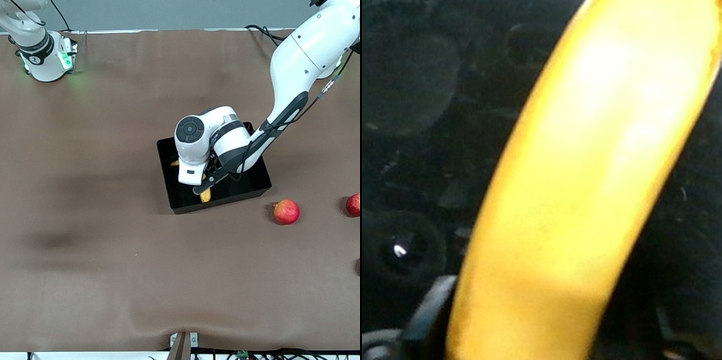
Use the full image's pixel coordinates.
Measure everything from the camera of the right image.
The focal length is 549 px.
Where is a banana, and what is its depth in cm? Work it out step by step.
Pixel: (601, 159)
Endpoints: (497, 169), (647, 216)
Size in pixels = sqrt((647 - 497)**2 + (216 - 169)**2) = 157 px
Actual size ~ 3.4 cm
Depth = focal length * actual size / size in pixels = 549 * 3.4 / 157 = 11.9 cm
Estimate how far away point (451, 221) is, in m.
0.153
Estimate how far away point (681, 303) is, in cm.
14.8
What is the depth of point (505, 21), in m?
0.142
